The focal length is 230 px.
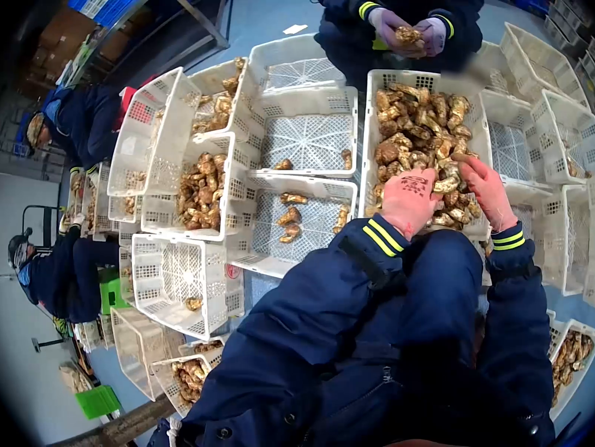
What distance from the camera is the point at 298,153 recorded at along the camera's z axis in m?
0.933

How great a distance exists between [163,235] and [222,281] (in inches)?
11.17

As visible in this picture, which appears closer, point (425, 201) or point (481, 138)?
point (425, 201)

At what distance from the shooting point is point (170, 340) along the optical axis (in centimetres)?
94.9

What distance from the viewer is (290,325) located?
11.01 inches

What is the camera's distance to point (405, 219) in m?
0.283

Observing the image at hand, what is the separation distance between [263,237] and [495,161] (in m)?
1.052

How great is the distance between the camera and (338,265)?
282 millimetres

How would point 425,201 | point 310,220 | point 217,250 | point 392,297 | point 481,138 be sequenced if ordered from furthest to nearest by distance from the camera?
point 310,220
point 217,250
point 481,138
point 392,297
point 425,201

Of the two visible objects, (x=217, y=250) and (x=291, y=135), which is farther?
(x=291, y=135)

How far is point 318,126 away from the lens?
0.914m

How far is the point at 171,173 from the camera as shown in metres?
0.704

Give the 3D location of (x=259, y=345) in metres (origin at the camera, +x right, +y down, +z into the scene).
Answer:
(-0.045, 0.141, 0.237)

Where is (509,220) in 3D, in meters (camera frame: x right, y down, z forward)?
(0.340, -0.004, 0.249)

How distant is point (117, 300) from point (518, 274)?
1.755 metres

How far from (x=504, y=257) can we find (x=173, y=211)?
1.136 metres

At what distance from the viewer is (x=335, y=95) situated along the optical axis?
2.641 ft

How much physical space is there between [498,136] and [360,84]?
643 mm

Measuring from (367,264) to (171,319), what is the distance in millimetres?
864

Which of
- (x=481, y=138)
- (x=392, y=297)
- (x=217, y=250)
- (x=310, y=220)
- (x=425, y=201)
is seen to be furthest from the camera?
(x=310, y=220)

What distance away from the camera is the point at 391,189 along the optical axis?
0.325 metres

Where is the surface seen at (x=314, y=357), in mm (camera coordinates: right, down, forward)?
(21, 175, 263)
